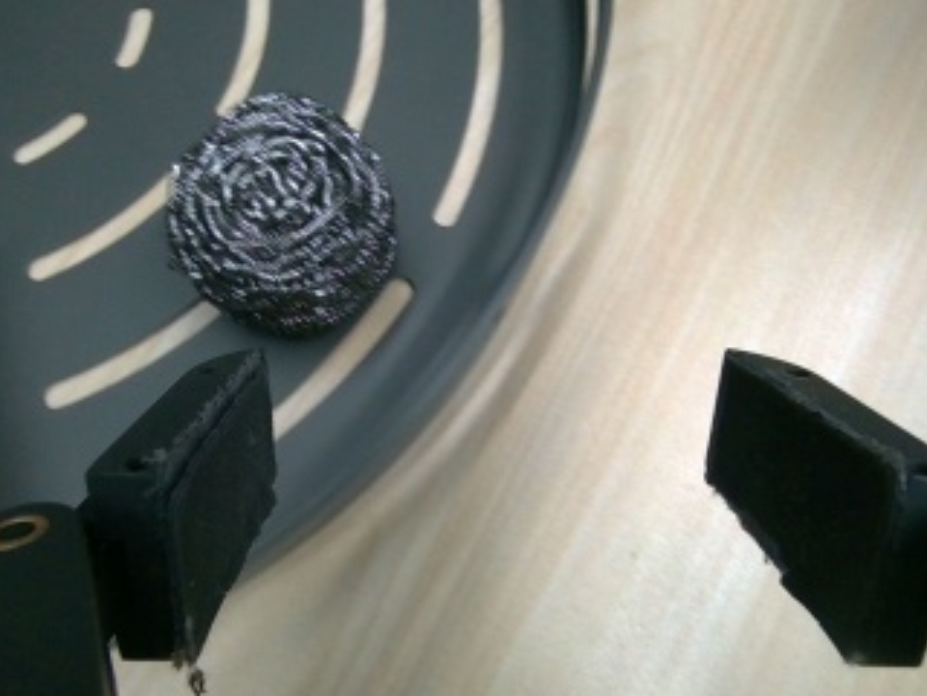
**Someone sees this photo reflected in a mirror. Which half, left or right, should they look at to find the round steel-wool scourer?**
right

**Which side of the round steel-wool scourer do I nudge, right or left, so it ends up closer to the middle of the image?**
left

